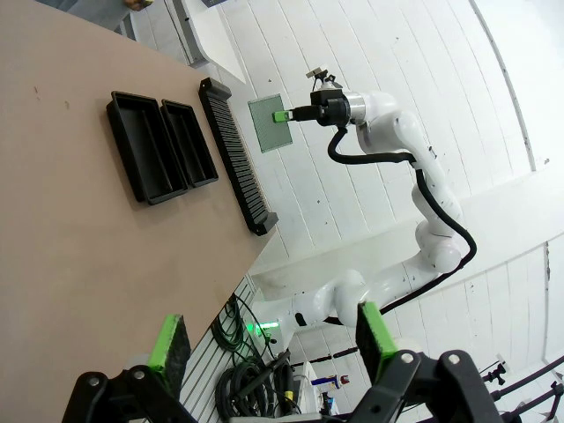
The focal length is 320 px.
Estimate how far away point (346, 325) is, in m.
0.935
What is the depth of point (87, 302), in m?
0.302
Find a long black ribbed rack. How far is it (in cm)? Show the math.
Location: (214, 92)
Edges: (208, 77), (266, 233)
Size in pixels = sqrt((266 - 208)^2 + (233 - 77)^2) = 166 px
Actual size ≈ 47.5 cm
Depth = focal length * actual size / size in pixels = 320 * 47.5 / 166 = 91.6 cm
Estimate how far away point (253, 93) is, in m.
2.030
